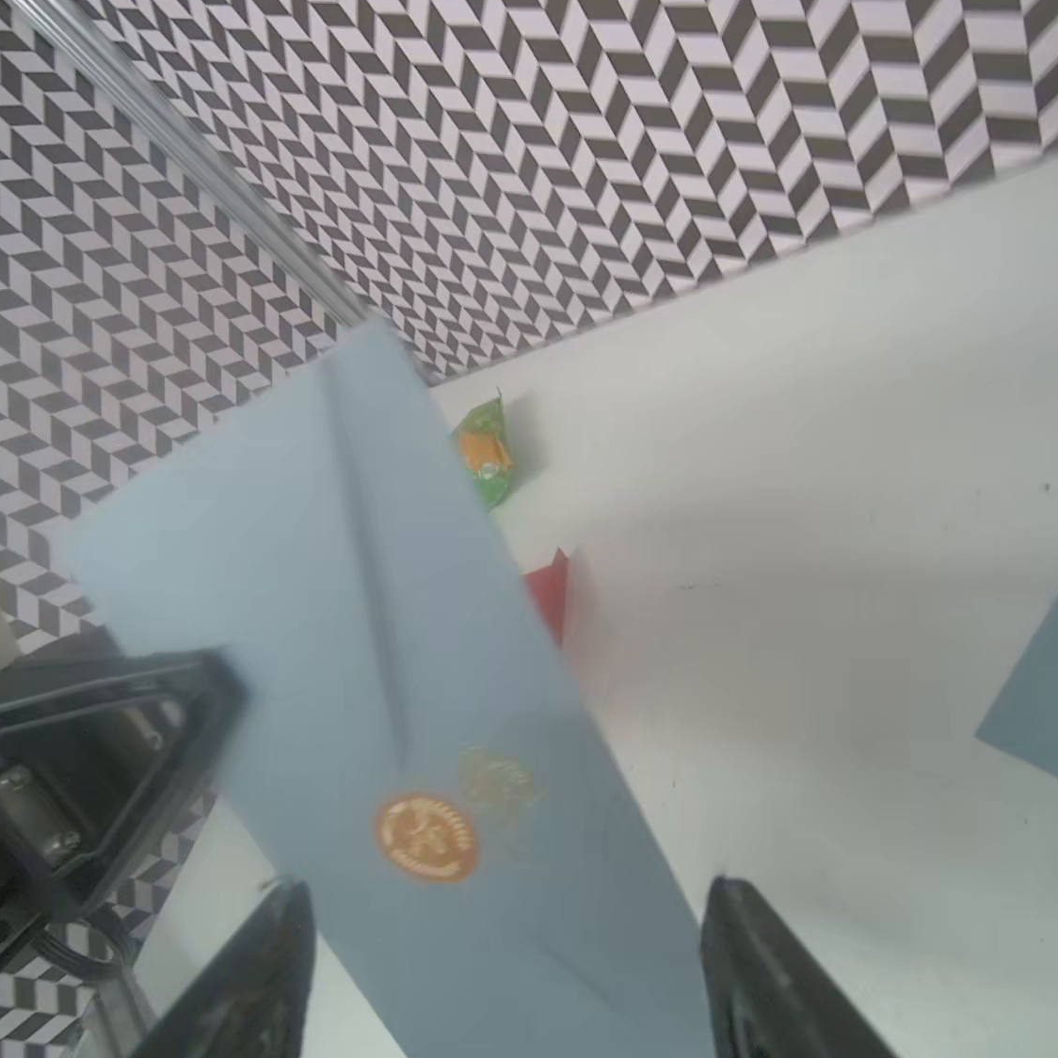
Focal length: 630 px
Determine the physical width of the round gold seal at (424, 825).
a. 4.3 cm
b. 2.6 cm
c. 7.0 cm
b.
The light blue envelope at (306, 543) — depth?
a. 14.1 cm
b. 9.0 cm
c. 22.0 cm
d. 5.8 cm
a.
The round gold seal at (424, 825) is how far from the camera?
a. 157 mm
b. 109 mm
a.
